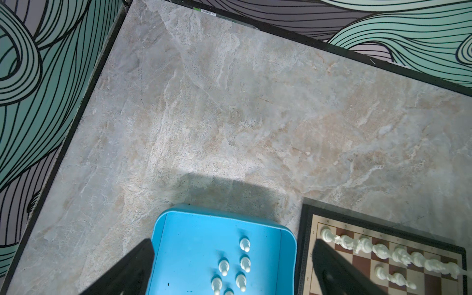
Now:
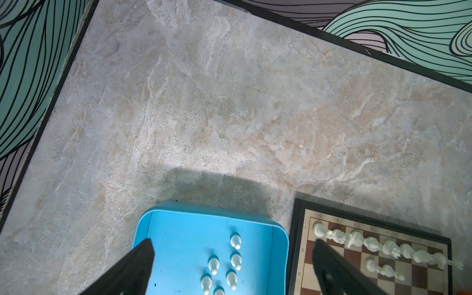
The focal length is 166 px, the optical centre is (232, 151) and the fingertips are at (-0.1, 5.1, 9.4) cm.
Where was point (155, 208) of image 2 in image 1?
[169, 210]
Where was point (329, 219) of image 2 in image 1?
[337, 224]
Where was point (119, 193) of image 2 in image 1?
[137, 196]
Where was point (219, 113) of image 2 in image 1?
[229, 122]
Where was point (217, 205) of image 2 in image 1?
[227, 209]
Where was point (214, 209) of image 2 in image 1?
[224, 212]
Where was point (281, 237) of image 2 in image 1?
[289, 241]
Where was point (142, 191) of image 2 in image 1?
[157, 194]
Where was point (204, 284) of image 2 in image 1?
[214, 285]
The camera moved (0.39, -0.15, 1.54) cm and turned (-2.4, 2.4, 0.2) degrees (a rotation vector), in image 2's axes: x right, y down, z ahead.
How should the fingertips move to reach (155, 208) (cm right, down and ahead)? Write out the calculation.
In image 1: (169, 210)
Lens distortion: small
With the camera's turn undone = (169, 210) rotated by (2.4, -2.4, -0.2) degrees = (162, 203)
Disparity in x = 162 - 155 = 7 px, too small to triangulate
Depth: about 18.9 cm
Right of the camera: about -8.7 cm
Down from the camera: about 6.1 cm
From the fingertips = (right, down, depth) - fingertips = (-8.7, 6.1, 18.9) - (-0.1, 5.1, 9.4) = (-8.6, 1.0, 9.5) cm
Between the fingers? no
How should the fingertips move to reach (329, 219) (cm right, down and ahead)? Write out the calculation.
In image 1: (337, 224)
Lens distortion: small
With the camera's turn undone = (337, 224) rotated by (2.4, -2.4, -0.2) degrees = (326, 214)
Disparity in y = 214 - 219 = -5 px, too small to triangulate
Depth: about 26.2 cm
Right of the camera: about 15.3 cm
Down from the camera: about 10.0 cm
From the fingertips = (right, down, depth) - fingertips = (15.3, 10.0, 26.2) - (-0.1, 5.1, 9.4) = (15.4, 4.9, 16.8) cm
Between the fingers? no
